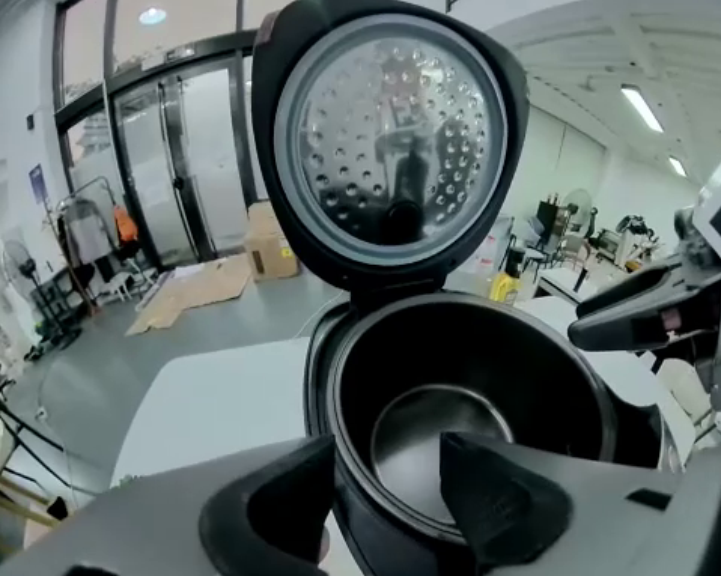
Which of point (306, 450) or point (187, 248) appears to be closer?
point (306, 450)

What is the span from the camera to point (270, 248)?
221.7cm

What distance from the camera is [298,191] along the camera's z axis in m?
0.184

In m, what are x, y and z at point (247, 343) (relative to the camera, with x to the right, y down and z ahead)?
(-0.836, 0.387, 1.571)

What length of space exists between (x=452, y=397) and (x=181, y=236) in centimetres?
352.0

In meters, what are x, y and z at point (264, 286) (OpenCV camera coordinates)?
(-0.973, -0.031, 2.258)

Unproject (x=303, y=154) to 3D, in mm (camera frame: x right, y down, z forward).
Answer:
(-46, -107, 172)

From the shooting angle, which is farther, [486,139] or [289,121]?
[486,139]

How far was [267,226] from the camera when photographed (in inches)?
91.04

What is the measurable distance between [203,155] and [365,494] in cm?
332.7

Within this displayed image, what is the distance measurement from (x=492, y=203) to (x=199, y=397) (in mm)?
564

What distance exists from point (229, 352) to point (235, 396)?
0.123 m

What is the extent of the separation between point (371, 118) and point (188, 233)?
335.7 centimetres

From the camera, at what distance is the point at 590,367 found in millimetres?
146

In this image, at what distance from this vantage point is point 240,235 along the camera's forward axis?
285.7 cm

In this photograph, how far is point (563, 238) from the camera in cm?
300.7

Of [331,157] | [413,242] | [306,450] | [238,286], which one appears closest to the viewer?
[306,450]

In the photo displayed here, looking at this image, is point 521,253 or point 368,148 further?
point 521,253

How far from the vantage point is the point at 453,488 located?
0.064 m

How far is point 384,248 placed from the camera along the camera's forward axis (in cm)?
24.4

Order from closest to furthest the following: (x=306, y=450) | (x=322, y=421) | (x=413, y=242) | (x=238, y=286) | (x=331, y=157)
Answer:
(x=306, y=450) < (x=322, y=421) < (x=331, y=157) < (x=413, y=242) < (x=238, y=286)

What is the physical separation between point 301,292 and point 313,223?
1.997 m

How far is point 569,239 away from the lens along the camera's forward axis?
295.1cm
